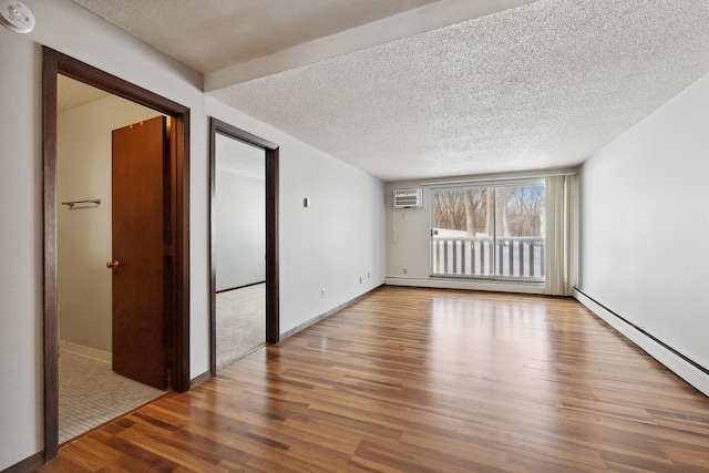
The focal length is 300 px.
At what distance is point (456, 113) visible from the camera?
272 cm

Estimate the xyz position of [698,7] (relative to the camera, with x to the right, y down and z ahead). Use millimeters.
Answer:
(1632, -1088, 1447)

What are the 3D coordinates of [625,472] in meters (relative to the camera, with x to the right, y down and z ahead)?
(1.23, 1.07, 1.38)

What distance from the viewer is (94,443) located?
5.40 feet

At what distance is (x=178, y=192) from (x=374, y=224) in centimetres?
409

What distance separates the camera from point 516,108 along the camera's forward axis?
2.60 meters

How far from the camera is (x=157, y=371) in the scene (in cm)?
223

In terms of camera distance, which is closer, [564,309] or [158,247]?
[158,247]

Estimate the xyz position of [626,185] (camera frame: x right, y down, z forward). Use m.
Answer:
(2.89, -0.54, 3.24)

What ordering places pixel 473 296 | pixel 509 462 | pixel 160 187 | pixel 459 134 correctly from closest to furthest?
pixel 509 462
pixel 160 187
pixel 459 134
pixel 473 296

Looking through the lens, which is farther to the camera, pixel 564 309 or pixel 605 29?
pixel 564 309

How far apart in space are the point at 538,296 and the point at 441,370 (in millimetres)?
3697

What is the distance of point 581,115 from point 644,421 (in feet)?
8.07

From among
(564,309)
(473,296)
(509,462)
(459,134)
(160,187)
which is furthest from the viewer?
(473,296)

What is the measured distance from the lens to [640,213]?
9.66 ft

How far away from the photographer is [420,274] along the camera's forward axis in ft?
20.3

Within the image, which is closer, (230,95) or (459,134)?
(230,95)

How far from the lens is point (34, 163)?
146 centimetres

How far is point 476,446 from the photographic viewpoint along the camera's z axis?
1576 mm

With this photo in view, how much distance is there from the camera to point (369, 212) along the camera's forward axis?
221 inches

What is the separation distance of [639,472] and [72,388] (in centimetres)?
347

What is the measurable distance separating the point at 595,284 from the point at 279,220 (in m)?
4.34

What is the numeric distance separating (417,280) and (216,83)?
4982 millimetres
